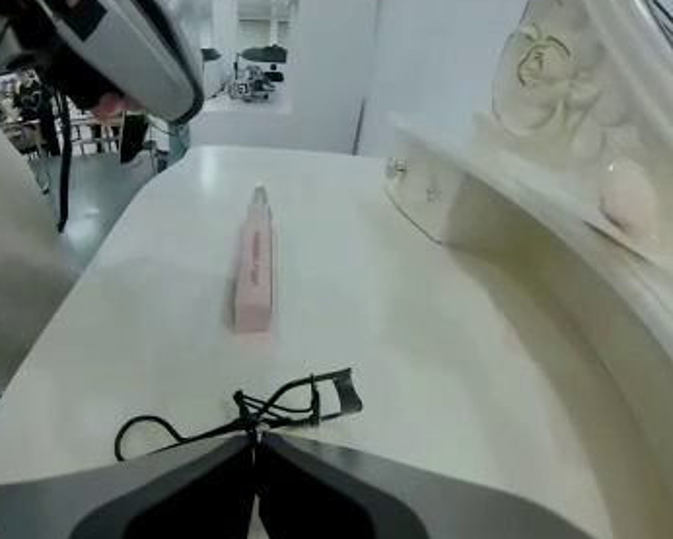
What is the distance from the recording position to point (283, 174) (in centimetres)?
37.9

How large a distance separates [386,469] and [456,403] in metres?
0.093

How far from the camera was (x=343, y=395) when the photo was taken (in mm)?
137

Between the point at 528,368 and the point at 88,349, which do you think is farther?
the point at 528,368

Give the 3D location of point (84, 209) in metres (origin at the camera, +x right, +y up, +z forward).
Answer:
(-1.872, 0.507, 1.690)

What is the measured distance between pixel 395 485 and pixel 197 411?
91 mm

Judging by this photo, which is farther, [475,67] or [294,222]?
[475,67]

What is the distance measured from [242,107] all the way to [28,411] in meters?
1.137

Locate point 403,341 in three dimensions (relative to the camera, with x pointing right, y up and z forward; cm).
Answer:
(4.1, -4.3, 17.7)

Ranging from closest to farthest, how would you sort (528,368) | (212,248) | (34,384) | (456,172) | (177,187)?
1. (34,384)
2. (528,368)
3. (212,248)
4. (456,172)
5. (177,187)

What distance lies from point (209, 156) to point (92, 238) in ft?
5.540

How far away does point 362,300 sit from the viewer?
0.655ft

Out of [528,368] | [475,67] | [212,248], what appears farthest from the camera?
[475,67]

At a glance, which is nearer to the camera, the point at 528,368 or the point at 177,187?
the point at 528,368

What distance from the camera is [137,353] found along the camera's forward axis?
0.408 feet

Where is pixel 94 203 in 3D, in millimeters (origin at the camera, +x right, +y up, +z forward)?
(-1856, 567, 1779)

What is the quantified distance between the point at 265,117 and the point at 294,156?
0.625m

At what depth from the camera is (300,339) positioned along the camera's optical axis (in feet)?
0.525

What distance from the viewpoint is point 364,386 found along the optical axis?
0.476 feet

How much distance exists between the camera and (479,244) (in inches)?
11.46

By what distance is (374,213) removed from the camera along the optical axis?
0.322 m

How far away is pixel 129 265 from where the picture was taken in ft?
0.576

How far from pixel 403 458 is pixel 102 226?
2.171m
